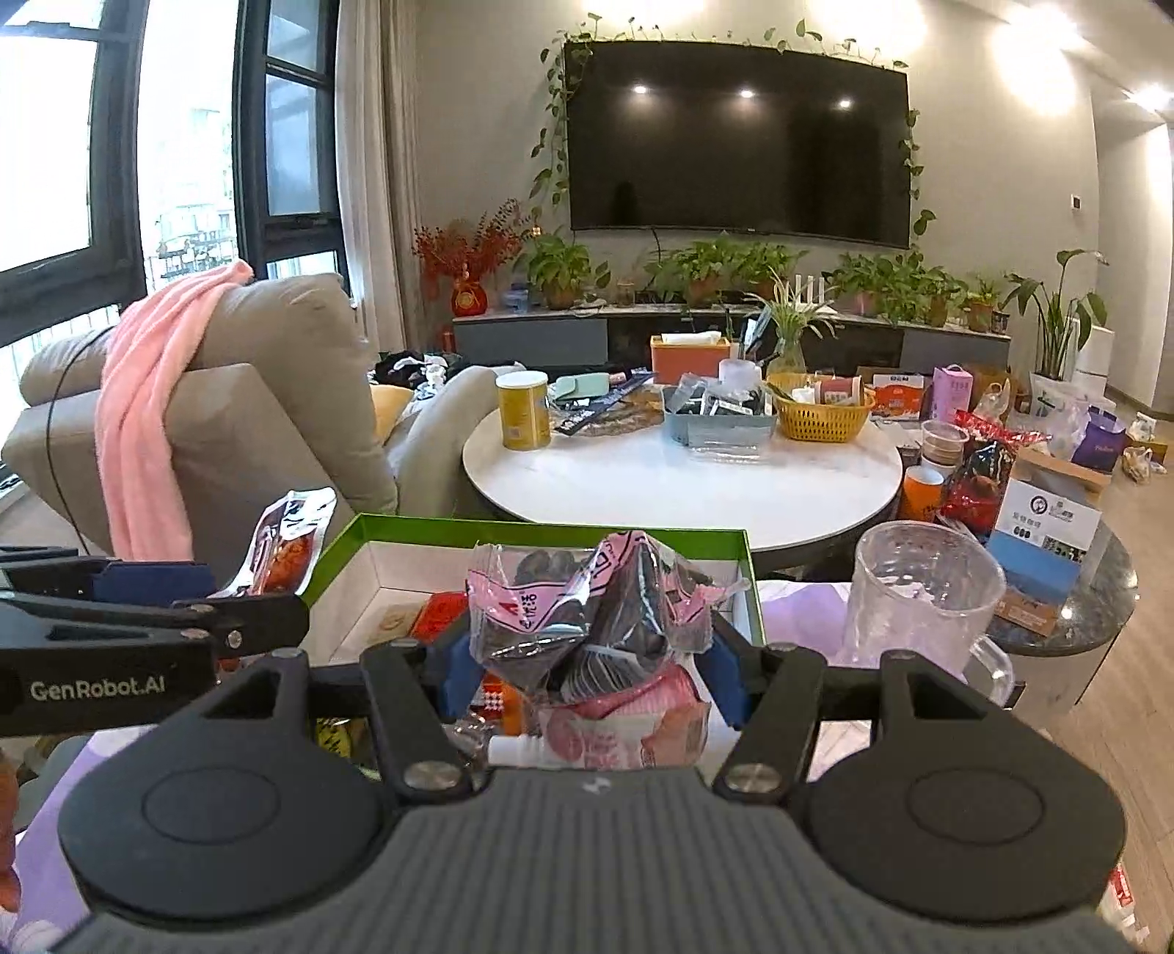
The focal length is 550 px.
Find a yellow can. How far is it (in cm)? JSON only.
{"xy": [523, 409], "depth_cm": 86.9}
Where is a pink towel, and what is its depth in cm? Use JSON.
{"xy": [156, 339], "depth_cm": 41.7}
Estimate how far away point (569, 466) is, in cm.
82.9
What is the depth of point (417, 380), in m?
1.41
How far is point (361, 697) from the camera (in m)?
0.08
